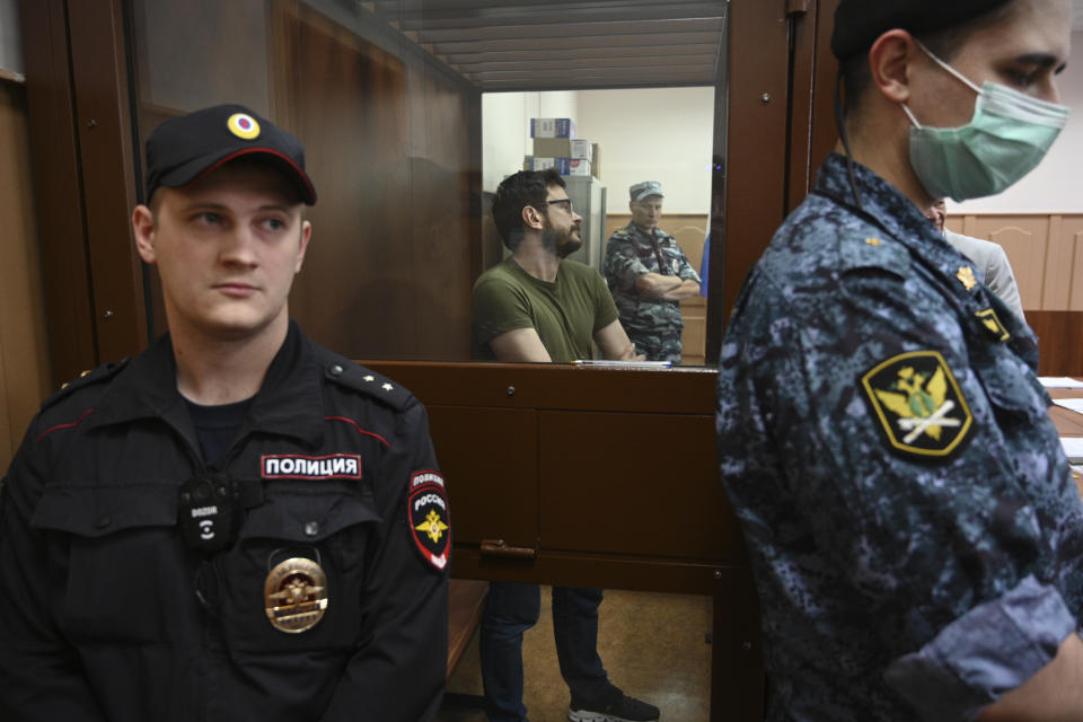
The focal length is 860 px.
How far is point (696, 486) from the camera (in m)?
1.26
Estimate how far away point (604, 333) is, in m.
1.30
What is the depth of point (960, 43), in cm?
81.2
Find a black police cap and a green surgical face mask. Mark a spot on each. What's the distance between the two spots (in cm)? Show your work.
Black police cap: at (219, 148), depth ≈ 88.9 cm
Green surgical face mask: at (984, 141), depth ≈ 84.1 cm
Difference across the image ≈ 76.6 cm
Depth difference = 88.9 - 84.1 = 4.8 cm
Distance = √(difference across the image² + depth difference²) = √(76.6² + 4.8²) = 76.8 cm
